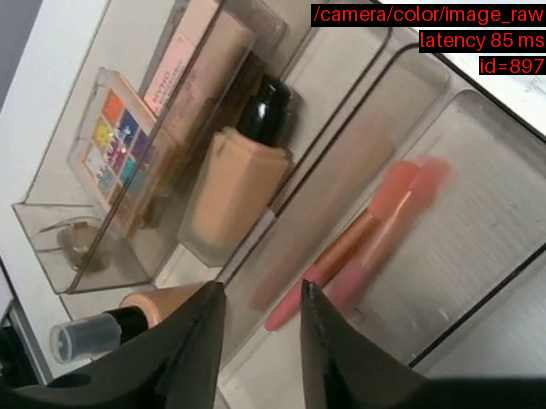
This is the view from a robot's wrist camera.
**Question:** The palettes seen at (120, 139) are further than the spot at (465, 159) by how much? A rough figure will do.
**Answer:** About 71 millimetres.

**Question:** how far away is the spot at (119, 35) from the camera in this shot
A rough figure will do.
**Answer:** About 280 millimetres from the camera.

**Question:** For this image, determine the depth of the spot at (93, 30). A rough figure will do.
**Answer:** 385 millimetres.

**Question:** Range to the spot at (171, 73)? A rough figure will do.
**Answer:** Depth: 269 millimetres.

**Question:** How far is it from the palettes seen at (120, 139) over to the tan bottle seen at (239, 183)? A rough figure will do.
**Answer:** I'd say 80 millimetres.

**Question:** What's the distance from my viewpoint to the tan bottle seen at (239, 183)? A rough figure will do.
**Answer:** It's roughly 245 millimetres from the lens.

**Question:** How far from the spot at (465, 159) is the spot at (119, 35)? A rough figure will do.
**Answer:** It comes to 198 millimetres.

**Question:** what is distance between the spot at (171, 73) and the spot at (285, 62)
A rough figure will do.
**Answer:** Somewhere around 61 millimetres.

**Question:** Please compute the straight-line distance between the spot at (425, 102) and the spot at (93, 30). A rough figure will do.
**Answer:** About 278 millimetres.

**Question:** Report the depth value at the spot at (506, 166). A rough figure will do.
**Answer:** About 197 millimetres.

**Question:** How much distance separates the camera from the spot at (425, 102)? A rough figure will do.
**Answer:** 219 millimetres.

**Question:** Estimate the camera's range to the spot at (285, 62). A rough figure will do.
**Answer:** Close to 265 millimetres.

